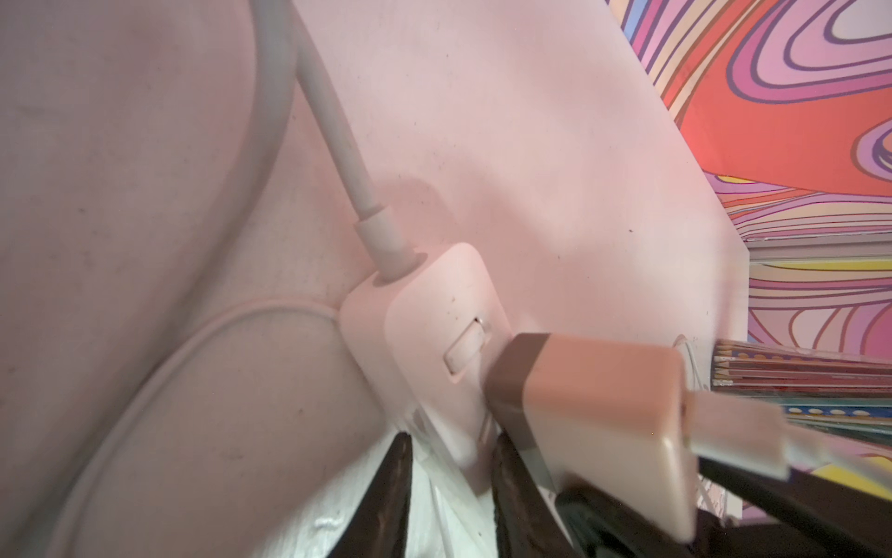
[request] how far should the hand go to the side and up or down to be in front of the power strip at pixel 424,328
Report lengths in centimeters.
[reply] 0.6 to the left, 3.7 up
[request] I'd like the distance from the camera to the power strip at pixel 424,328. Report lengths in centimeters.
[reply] 8.5
